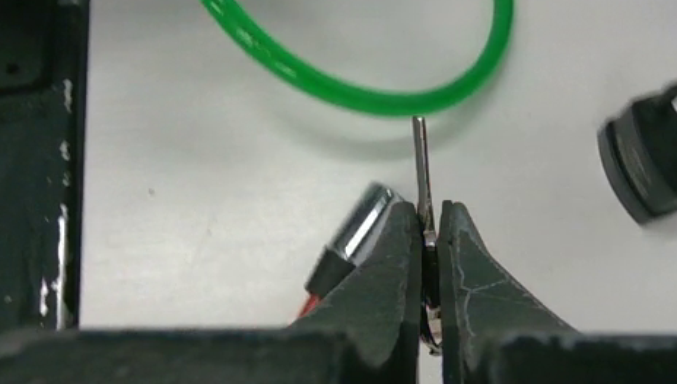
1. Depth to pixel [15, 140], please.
Approximately 34.9 cm
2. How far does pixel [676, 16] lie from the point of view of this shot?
Approximately 33.9 cm
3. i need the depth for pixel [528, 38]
Approximately 34.3 cm
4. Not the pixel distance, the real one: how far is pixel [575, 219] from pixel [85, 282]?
Approximately 24.3 cm
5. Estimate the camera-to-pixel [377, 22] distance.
Approximately 35.3 cm
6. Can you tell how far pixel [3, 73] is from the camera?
Approximately 35.1 cm
